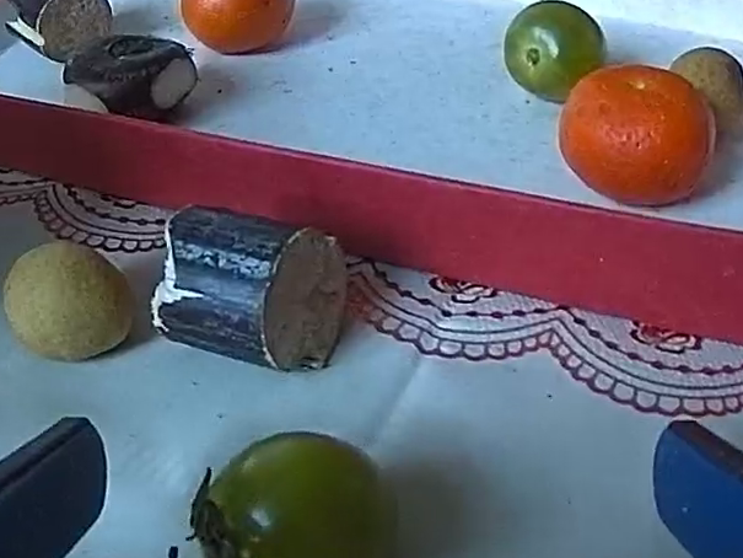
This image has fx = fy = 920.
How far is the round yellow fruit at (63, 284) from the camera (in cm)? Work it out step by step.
True span ≈ 2.9 cm
Edges: (49, 241), (88, 359)
Span in the image = √((88 - 49)² + (359 - 241)²) = 124 px
Distance from the camera = focal length × true span / span in the image = 920 × 2.9 / 124 = 21.5 cm
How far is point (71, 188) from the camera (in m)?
0.270
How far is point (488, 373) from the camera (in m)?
0.205
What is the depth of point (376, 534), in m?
0.150
